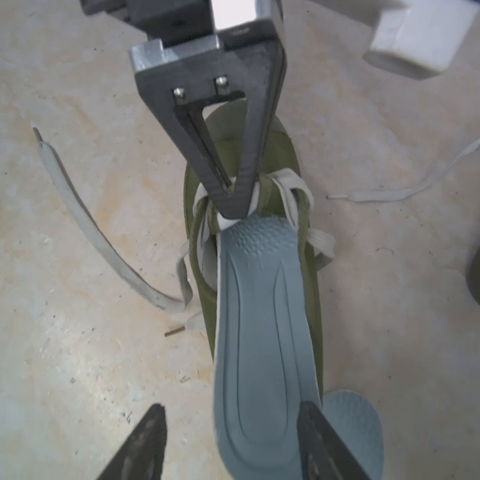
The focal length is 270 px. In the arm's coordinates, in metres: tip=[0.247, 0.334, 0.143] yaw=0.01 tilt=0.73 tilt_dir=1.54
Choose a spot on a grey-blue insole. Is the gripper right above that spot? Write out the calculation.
Grey-blue insole: at (263, 349)
Spot straight below the gripper: (232, 381)
Error right in the picture ≈ 0.018 m
Error up in the picture ≈ 0.015 m
Picture right, in the arm's axes = (cos(yaw), sin(yaw)) = (cos(0.01), sin(0.01)) = (1.000, 0.010)
Picture up, in the arm's axes = (-sin(yaw), cos(yaw)) = (-0.010, 1.000)
Move = error right × picture right + error up × picture up = 0.018 × (1.000, 0.010) + 0.015 × (-0.010, 1.000) = (0.018, 0.015) m
New position = tip + move = (0.247, 0.334) + (0.018, 0.015) = (0.265, 0.349) m
Length of the move = √(0.018² + 0.015²) = 0.023 m
Lined up (within 0.02 m)? 0.023 ≥ 0.02, so no
